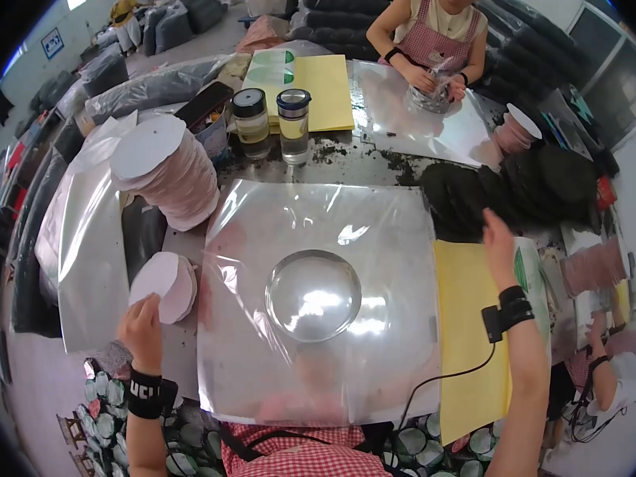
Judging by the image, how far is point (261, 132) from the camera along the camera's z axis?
0.516 meters

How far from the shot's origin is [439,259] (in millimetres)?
507

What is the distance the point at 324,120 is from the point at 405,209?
1.136 feet

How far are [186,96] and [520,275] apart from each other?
1.223m

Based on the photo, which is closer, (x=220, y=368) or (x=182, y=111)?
(x=220, y=368)

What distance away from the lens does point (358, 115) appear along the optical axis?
26.79 inches

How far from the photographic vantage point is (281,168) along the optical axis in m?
0.598

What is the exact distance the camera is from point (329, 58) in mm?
794

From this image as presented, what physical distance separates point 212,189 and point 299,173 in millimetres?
216

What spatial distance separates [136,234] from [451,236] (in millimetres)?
787

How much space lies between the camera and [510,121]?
0.581 m

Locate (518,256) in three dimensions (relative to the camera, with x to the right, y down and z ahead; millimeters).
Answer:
(510, 37, 464)

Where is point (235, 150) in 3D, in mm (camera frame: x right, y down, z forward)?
(-228, -244, 615)

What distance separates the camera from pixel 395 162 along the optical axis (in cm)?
62.5

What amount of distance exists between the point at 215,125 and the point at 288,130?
18.2 cm

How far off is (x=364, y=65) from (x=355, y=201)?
27.57 inches

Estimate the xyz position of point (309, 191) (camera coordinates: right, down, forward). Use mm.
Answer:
(-20, -112, 572)

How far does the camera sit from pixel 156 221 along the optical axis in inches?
20.70

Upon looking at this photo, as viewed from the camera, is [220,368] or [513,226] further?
[513,226]

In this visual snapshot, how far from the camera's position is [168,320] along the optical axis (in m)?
0.421
